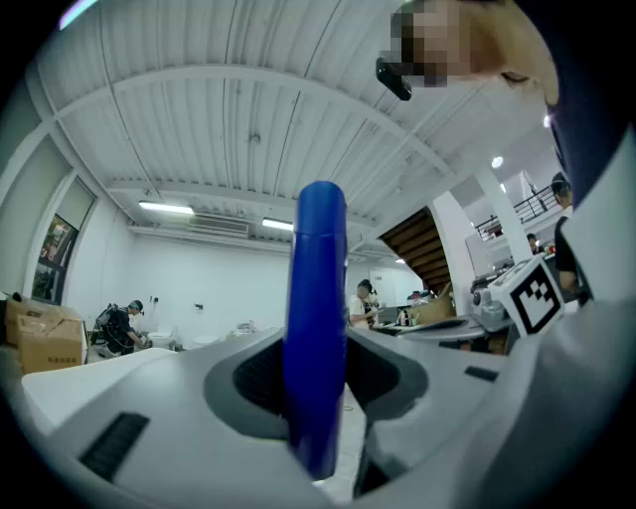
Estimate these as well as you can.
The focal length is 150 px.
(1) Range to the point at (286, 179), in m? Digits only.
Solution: 2.01
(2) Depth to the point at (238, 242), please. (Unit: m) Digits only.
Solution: 3.00
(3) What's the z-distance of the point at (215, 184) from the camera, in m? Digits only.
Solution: 1.95
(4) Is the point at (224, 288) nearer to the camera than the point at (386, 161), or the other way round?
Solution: point at (386, 161)
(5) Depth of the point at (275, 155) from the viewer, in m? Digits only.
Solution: 1.63
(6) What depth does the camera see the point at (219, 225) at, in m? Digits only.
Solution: 2.65
